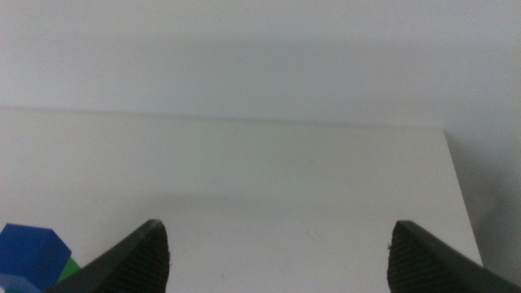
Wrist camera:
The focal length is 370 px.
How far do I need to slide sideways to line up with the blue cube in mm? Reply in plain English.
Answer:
I need to move sideways to line up with the blue cube, and the move is 223 mm to the left.
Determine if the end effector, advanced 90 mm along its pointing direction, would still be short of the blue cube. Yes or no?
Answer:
yes
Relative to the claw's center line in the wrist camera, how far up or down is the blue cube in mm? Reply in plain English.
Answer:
In the gripper's frame, the blue cube sits relative to its pointing line, up or down, at 146 mm down.
